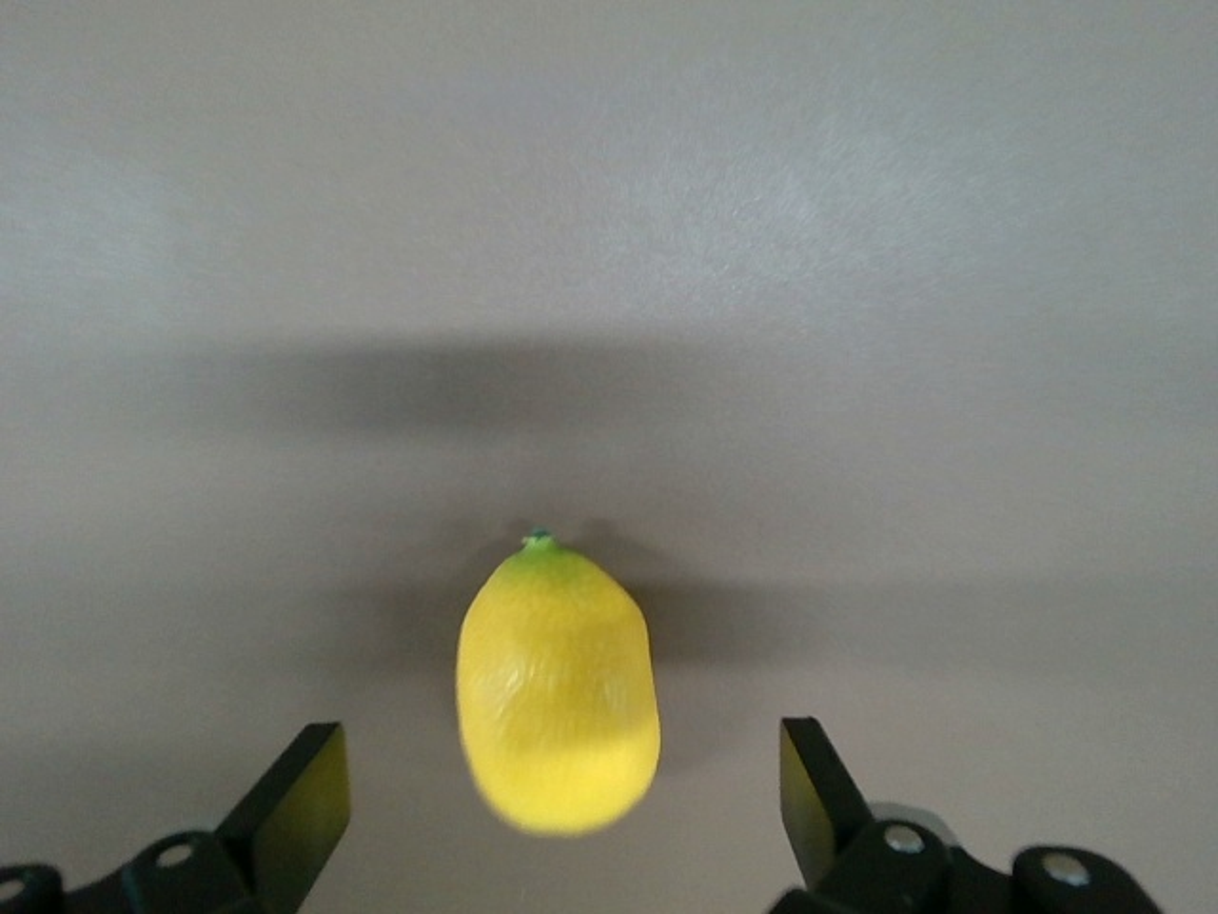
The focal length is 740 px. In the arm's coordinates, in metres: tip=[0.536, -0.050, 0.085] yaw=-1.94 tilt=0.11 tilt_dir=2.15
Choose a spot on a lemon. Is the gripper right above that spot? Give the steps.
Lemon: pixel (560, 686)
Spot straight below the gripper: (580, 655)
Gap right in the picture: about -0.005 m
Gap up in the picture: about -0.007 m
Picture right, in the arm's axes = (cos(yaw), sin(yaw)) = (cos(-1.94), sin(-1.94)) = (-0.361, -0.933)
Picture up, in the arm's axes = (-sin(yaw), cos(yaw)) = (0.933, -0.361)
Move = gap right * picture right + gap up * picture up = -0.005 * (-0.361, -0.933) + (-0.007) * (0.933, -0.361) = (-0.005, 0.007) m
Goal = tip + move = (0.536, -0.050) + (-0.005, 0.007) = (0.531, -0.043) m
Distance to move = sqrt((-0.005)^2 + 0.007^2) = 0.009 m
Lined up (within 0.02 m)? 0.009 < 0.02, so yes
